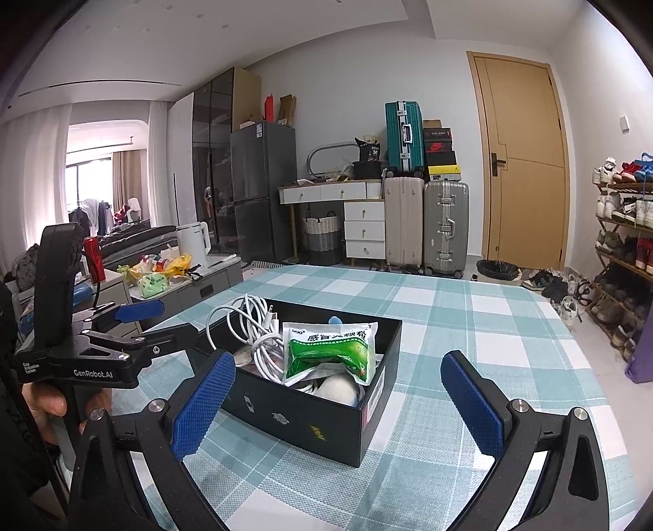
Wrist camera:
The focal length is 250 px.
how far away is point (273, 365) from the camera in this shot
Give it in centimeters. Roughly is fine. 19 cm.
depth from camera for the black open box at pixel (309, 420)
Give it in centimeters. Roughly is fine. 15 cm.
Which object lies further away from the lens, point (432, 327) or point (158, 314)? Point (432, 327).
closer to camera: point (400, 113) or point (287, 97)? Point (400, 113).
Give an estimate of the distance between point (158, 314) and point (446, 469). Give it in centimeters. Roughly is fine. 32 cm.
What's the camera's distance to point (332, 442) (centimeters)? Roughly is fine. 15 cm.
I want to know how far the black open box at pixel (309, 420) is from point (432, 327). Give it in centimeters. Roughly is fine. 26 cm.
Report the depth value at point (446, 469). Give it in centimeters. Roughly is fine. 14 cm.
